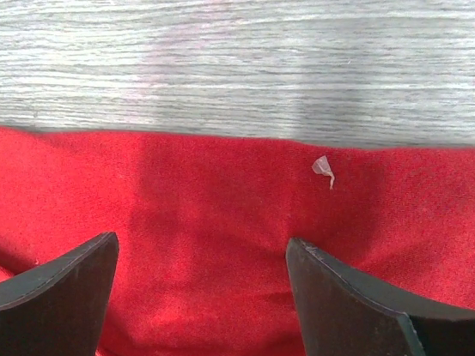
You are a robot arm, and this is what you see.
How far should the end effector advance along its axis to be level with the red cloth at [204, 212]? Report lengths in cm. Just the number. 1.8
